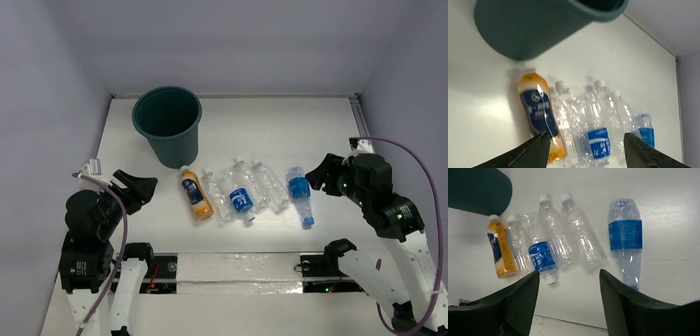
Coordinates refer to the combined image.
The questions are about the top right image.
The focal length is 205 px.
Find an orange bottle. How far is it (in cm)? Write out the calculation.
Pixel: (539, 112)
Edges: (528, 69), (553, 161)
Apparent size = √((553 − 528)² + (161 − 69)²) = 95 px
Actual size ≈ 19.4 cm
Distance = focal length × actual size / apparent size = 205 × 19.4 / 95 = 41.9 cm
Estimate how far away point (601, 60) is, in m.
0.631
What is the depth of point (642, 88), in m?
0.757
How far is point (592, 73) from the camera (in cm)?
59.7
